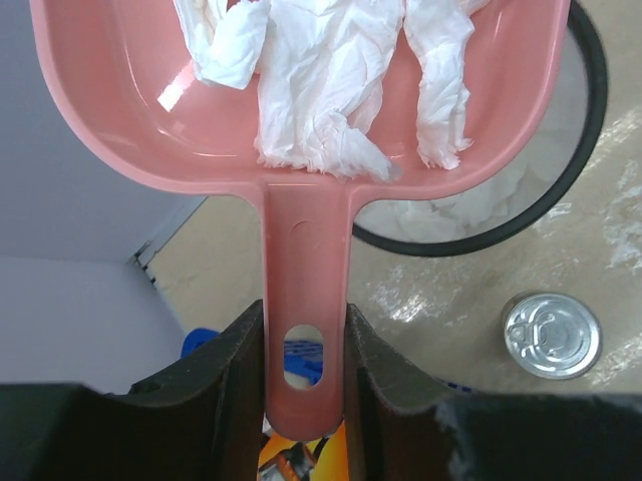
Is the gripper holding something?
Yes, by its handle.

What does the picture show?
A dark gripper holds a pink dustpan with crumpled white scraps in it, above a surface with a metal can and a round, dark-rimmed object.

Depth of the pink plastic dustpan at <100, 100> from the viewer?
The camera is 0.115 meters from the pink plastic dustpan at <100, 100>.

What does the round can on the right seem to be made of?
It seems to be made of shiny metal.

distance camera the crumpled white paper scraps at <321, 90>
About 0.127 meters from the camera.

